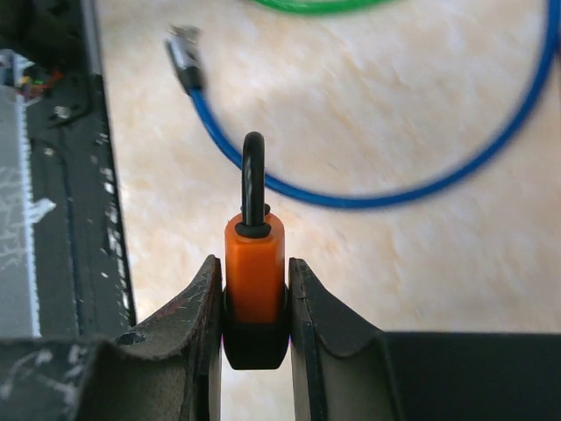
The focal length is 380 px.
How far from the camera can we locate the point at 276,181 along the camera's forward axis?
34.8cm

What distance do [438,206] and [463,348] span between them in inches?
11.68

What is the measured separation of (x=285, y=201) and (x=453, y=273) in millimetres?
152

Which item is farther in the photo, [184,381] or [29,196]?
[29,196]

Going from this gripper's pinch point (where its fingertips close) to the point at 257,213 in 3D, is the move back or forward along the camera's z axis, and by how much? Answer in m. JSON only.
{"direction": "back", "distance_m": 0.039}

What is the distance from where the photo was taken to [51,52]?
0.440 m

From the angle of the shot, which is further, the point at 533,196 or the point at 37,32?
the point at 37,32

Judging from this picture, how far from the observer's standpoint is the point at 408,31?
33.9 cm

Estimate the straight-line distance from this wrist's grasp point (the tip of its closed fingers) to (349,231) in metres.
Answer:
0.190

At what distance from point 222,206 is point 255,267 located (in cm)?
26.8

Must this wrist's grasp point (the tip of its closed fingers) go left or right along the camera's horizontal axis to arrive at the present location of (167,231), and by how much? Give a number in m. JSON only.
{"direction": "left", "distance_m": 0.108}

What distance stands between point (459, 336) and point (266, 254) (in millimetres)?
75

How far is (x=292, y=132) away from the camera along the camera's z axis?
0.359 metres

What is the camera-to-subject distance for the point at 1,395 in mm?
30

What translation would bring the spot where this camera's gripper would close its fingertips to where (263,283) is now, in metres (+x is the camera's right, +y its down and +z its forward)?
(0.002, -0.001, -0.040)

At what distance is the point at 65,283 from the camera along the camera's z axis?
0.406 meters

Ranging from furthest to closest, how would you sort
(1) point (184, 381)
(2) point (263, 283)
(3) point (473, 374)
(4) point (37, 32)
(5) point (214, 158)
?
1. (4) point (37, 32)
2. (5) point (214, 158)
3. (2) point (263, 283)
4. (1) point (184, 381)
5. (3) point (473, 374)

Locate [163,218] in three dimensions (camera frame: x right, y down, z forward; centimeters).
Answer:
(-12.1, 0.9, 38.9)

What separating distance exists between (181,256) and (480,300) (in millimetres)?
266

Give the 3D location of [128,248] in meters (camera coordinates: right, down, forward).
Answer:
(-0.161, 0.040, 0.396)

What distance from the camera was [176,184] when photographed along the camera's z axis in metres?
0.390

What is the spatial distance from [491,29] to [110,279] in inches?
16.80

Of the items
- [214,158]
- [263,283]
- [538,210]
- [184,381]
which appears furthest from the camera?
[214,158]

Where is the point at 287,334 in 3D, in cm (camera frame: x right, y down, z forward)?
(0.2, 3.7, 11.4)

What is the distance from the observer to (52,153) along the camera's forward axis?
440 mm

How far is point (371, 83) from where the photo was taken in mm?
343

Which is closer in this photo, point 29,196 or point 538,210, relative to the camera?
point 538,210
